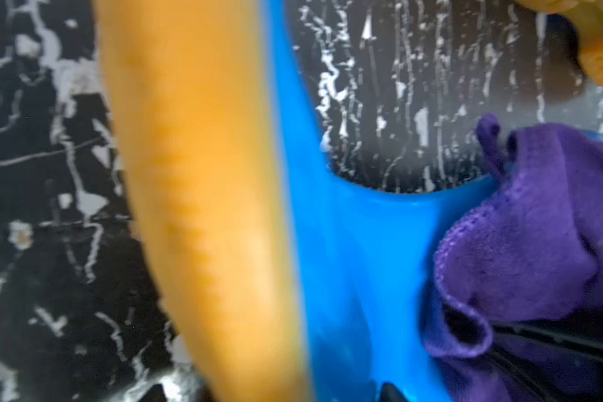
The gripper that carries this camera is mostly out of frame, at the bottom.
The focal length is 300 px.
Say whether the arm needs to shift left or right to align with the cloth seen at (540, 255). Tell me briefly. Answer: Right, I think.
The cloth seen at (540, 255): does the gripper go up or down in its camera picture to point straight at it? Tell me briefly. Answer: Needs to go up.
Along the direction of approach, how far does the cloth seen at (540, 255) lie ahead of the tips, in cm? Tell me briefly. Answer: Something like 5 cm.
